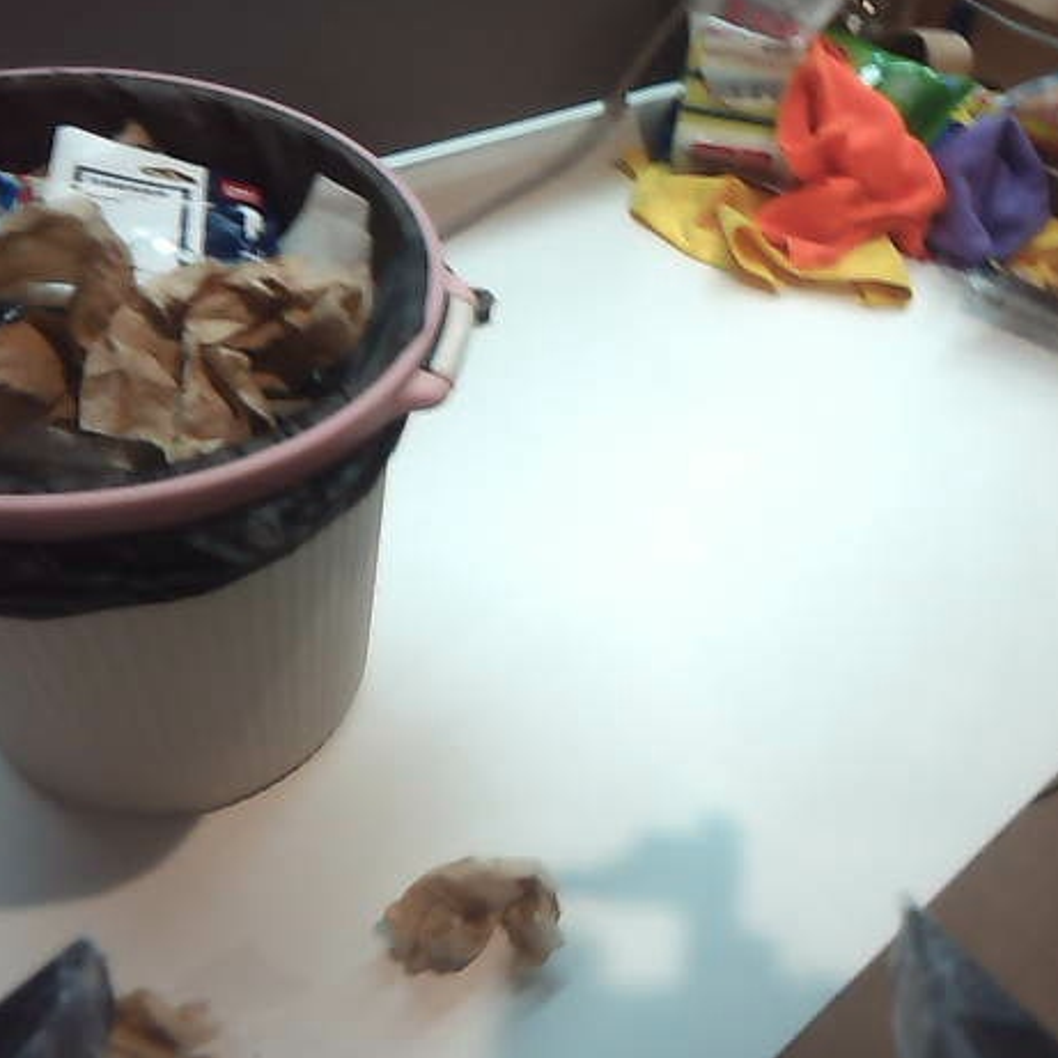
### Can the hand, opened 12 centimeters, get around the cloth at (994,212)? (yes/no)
yes

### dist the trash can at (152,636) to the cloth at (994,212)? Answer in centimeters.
81.1 centimeters

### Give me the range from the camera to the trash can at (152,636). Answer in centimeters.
37.2 centimeters

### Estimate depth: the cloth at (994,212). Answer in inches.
36.1 inches

